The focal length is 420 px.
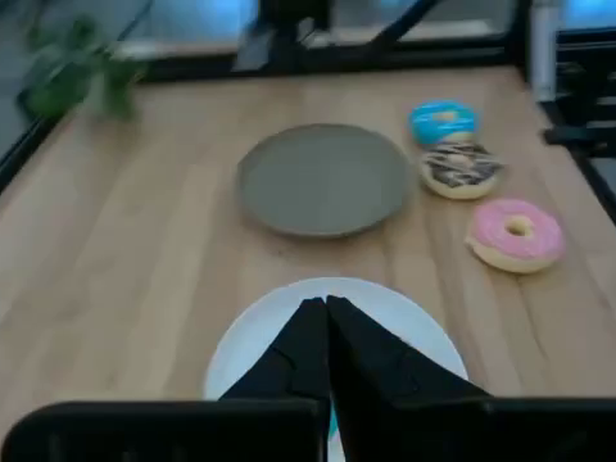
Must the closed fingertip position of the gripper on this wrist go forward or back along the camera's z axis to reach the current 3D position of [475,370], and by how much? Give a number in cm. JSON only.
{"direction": "forward", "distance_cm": 23.0}

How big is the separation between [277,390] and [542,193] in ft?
1.630

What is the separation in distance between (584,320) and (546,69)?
37.6 cm

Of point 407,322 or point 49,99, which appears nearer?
point 407,322

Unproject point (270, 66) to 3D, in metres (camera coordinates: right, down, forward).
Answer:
(-0.063, -0.270, 0.679)

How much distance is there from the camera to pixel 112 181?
0.518 meters

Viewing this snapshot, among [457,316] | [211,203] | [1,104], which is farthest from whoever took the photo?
[1,104]

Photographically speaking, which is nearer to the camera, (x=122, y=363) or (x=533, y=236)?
(x=122, y=363)

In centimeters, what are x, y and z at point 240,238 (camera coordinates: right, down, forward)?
(-7.3, 0.8, 44.5)

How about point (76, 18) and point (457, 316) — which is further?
point (76, 18)

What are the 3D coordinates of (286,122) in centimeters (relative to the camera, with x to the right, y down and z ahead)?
(-3.1, -15.4, 59.1)

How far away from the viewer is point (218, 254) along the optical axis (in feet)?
1.407

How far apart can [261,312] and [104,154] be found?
35.5 centimetres

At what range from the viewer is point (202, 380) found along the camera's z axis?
0.337m

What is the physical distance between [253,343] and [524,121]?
46.8 centimetres

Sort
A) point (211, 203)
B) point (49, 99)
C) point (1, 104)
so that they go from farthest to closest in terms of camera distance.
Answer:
point (1, 104) > point (49, 99) > point (211, 203)

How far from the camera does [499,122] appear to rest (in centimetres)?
57.2

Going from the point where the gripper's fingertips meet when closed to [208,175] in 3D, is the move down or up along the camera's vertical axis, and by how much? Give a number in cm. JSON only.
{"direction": "up", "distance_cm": 9.1}

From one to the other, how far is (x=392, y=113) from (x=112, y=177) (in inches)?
15.37

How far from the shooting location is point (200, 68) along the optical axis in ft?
2.234

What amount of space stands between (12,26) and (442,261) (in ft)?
11.104

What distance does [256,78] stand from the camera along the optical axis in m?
0.683

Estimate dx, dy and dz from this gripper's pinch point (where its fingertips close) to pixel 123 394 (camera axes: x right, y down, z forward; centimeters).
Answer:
(-15.5, 11.5, 22.1)

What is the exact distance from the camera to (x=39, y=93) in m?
0.541

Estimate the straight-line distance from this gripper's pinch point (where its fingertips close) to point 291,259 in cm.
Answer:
31.3

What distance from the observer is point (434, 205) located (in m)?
0.467

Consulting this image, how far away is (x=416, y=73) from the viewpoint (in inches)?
26.34
